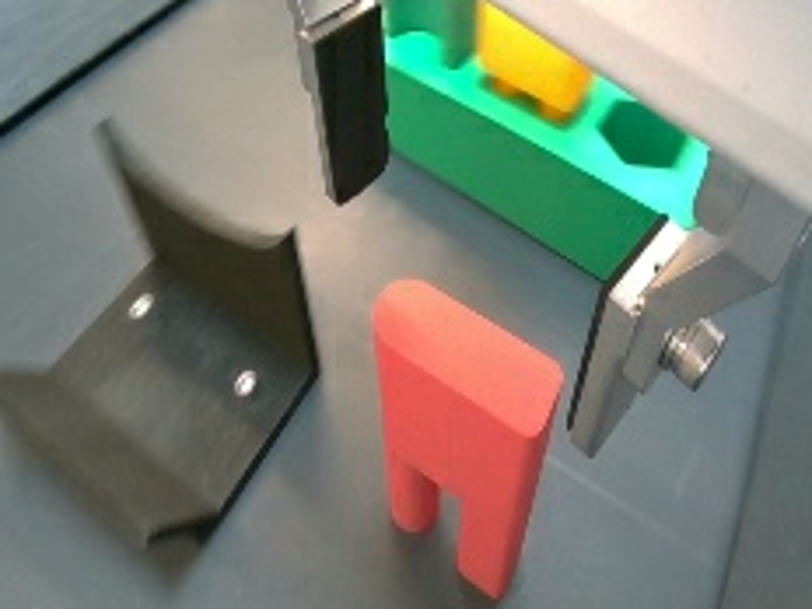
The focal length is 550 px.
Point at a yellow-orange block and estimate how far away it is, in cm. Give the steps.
Location: (519, 61)
Endpoints: (478, 35), (580, 103)
Size in the image = √((580 - 478)² + (103 - 35)²) = 123 px
True size ≈ 6.4 cm
Distance from the camera = focal length · true size / size in the image = 550 · 6.4 / 123 = 28.6 cm
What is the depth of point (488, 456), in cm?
17.5
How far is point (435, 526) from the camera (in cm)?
25.3
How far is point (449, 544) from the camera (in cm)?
24.9
